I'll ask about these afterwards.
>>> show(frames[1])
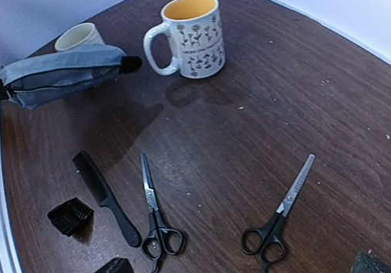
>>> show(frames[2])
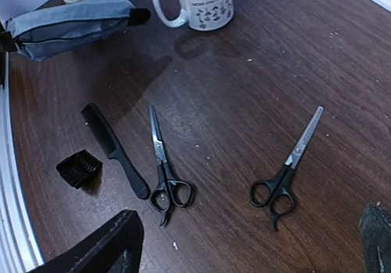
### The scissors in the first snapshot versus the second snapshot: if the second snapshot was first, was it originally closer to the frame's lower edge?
no

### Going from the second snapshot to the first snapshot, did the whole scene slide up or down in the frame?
down

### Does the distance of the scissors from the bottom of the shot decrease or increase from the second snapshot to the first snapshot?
decrease

